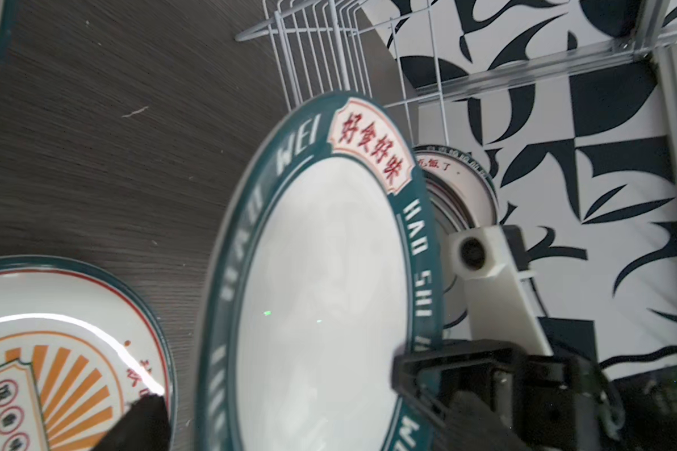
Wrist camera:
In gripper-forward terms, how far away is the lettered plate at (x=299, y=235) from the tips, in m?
It's 0.062 metres.
